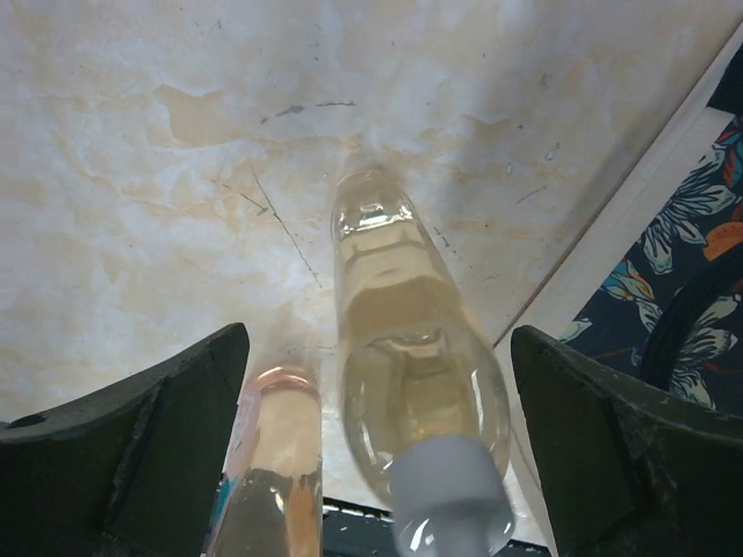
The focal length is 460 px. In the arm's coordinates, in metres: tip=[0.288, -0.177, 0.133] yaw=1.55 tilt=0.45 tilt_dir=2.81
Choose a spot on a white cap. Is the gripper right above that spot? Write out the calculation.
White cap: pixel (453, 511)
Going straight down, the gripper lands at: (380, 337)
Error right in the picture ≈ 0.008 m
Error up in the picture ≈ -0.007 m
Picture right, in the arm's axes = (cos(yaw), sin(yaw)) = (cos(1.55), sin(1.55)) = (0.021, 1.000)
Picture up, in the arm's axes = (-sin(yaw), cos(yaw)) = (-1.000, 0.021)
Move = error right × picture right + error up × picture up = 0.008 × (0.021, 1.000) + (-0.007) × (-1.000, 0.021) = (0.007, 0.008) m
New position = tip + move = (0.288, -0.177) + (0.007, 0.008) = (0.295, -0.169) m
Distance to move = √(0.007² + 0.008²) = 0.011 m
Lined up (within 0.02 m)? 0.011 < 0.02, so yes
